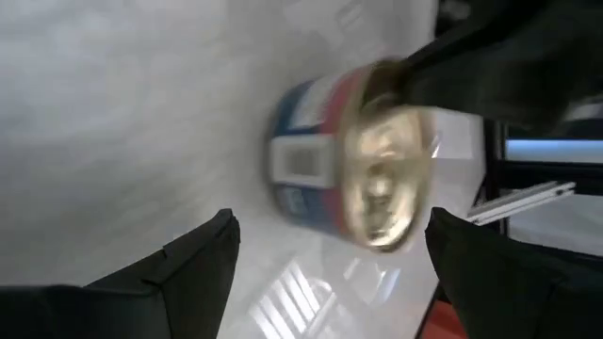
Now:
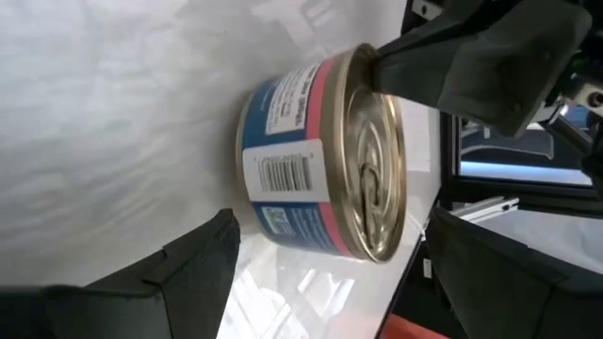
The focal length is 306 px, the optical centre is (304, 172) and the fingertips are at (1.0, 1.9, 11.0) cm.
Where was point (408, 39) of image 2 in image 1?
[437, 46]
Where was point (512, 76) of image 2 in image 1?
[551, 78]
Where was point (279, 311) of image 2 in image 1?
[327, 298]
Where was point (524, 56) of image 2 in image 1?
[558, 61]
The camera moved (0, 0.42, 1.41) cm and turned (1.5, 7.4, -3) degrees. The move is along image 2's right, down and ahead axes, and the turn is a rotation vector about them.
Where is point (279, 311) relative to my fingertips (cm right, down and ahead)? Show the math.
Match in image 1: (327, 298)
Lens distortion: small
Corrected for the turn = (327, 298) rotated by (-1.5, -7.4, 3) degrees = (281, 307)
Parallax in y = 307 − 311 = -4 px, too small to triangulate
Depth ≈ 16.1 cm
Right of the camera = (x − centre x) × depth ÷ focal length = (279 − 304) × 16.1 ÷ 306 = -1.3 cm
Down from the camera = (y − centre y) × depth ÷ focal length = (311 − 172) × 16.1 ÷ 306 = 7.3 cm
Offset = (right, down, depth) − fingertips = (-1.3, 7.3, 16.1) − (1.0, 1.9, 11.0) = (-2.3, 5.4, 5.1) cm
Between the fingers? no
